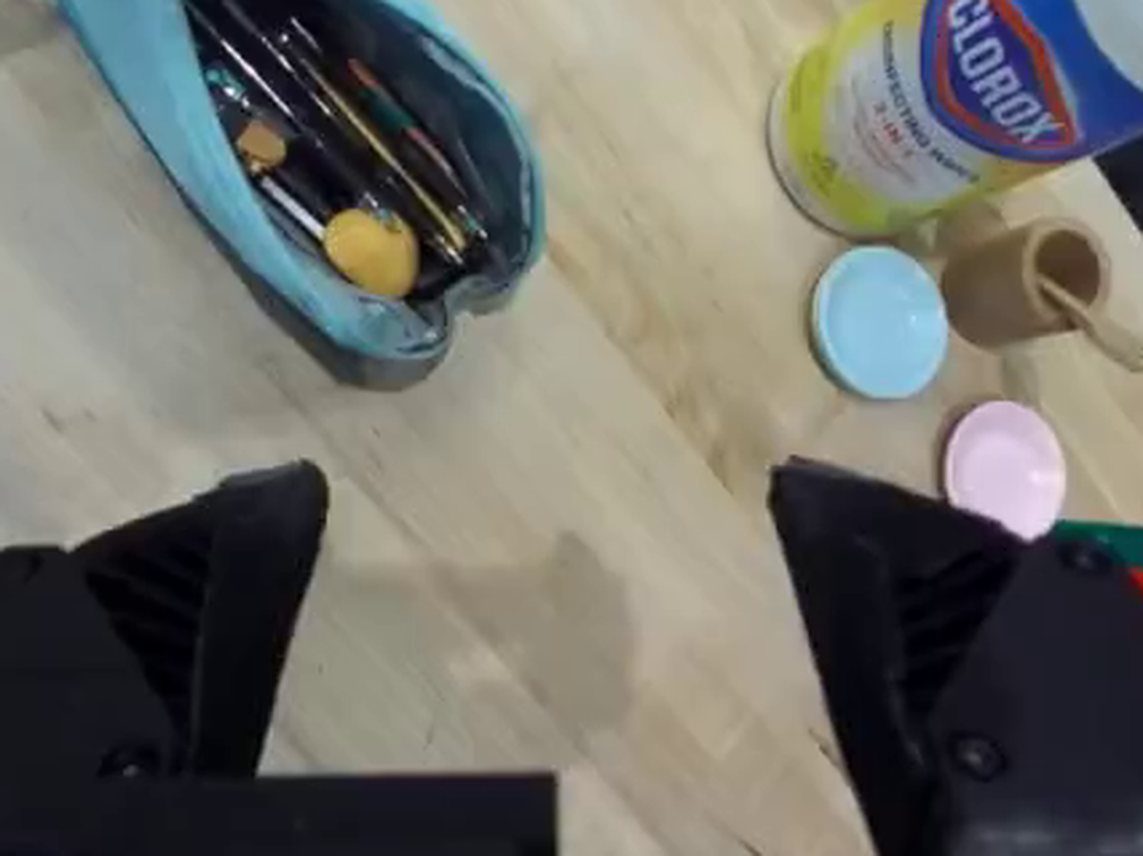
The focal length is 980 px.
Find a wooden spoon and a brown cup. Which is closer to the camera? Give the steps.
Wooden spoon: pixel (1114, 341), depth ~ 46.0 cm
Brown cup: pixel (1002, 314), depth ~ 50.6 cm
Depths: 46.0 < 50.6
Closer: wooden spoon
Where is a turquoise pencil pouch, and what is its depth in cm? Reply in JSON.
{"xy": [378, 338], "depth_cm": 36.1}
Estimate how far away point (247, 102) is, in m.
0.393
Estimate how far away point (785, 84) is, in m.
0.496
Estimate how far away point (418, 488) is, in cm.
43.4
